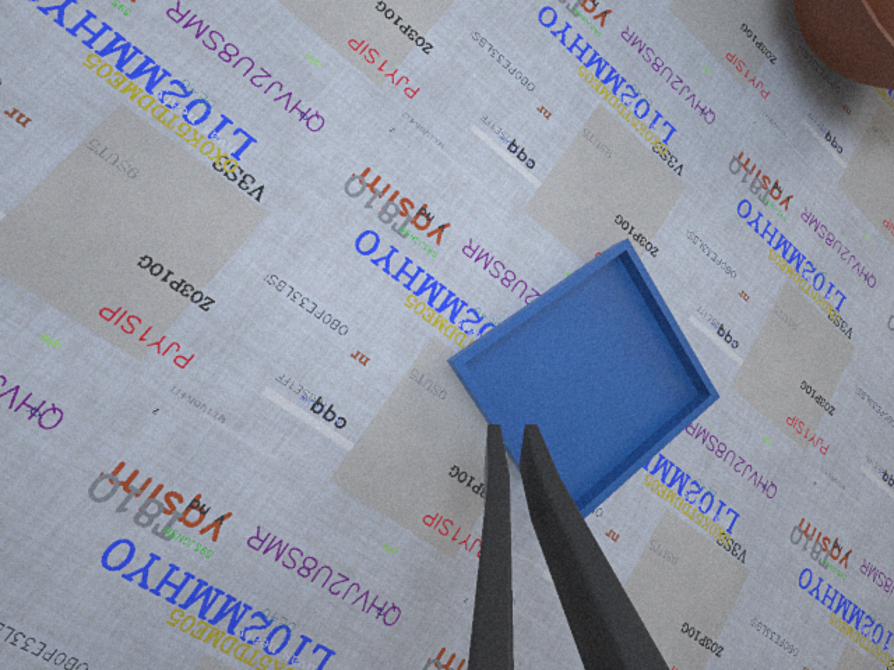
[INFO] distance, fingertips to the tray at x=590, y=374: 7.6 cm.
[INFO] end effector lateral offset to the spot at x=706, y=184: 12.9 cm to the right.
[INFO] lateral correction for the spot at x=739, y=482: Right.
